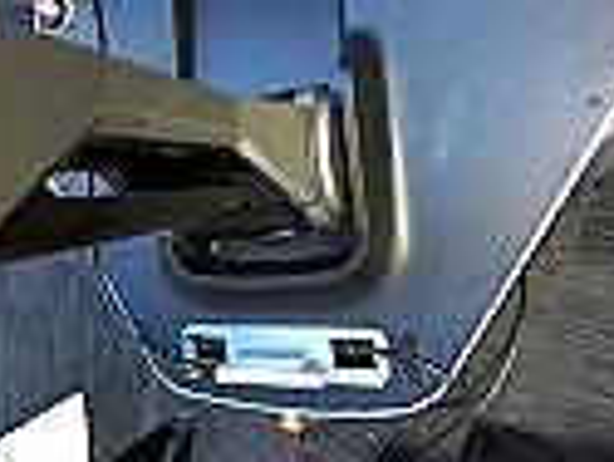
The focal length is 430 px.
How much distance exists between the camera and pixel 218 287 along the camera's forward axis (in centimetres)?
46.5

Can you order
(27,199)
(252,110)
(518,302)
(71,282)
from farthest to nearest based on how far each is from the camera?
(71,282), (518,302), (252,110), (27,199)

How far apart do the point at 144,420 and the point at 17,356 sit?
43.3 cm

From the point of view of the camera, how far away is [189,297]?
0.48 meters

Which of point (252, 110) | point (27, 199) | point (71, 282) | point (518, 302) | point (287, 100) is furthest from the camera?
point (71, 282)

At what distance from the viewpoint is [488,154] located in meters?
0.38

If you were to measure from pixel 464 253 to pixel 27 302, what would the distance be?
1.10 meters

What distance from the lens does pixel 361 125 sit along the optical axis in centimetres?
41.4

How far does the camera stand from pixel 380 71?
1.341ft

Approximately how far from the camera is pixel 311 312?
1.422ft

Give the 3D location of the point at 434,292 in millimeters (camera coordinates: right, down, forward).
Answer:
(113, 55, 399)

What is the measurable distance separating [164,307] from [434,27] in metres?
0.40

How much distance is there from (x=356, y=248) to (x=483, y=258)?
107mm

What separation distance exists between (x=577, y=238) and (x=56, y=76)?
2.237 ft

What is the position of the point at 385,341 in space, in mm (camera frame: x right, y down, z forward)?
(73, 104, 414)

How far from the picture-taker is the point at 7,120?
0.12 m

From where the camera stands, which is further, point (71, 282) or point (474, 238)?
point (71, 282)

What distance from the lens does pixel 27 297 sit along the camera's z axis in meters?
1.04

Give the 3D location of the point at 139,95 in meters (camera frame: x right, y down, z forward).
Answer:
(-0.074, -0.060, 0.185)

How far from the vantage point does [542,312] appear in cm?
66.2

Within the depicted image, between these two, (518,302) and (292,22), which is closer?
(292,22)

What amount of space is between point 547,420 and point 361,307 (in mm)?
444

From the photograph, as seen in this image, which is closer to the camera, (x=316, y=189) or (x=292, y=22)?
(x=316, y=189)
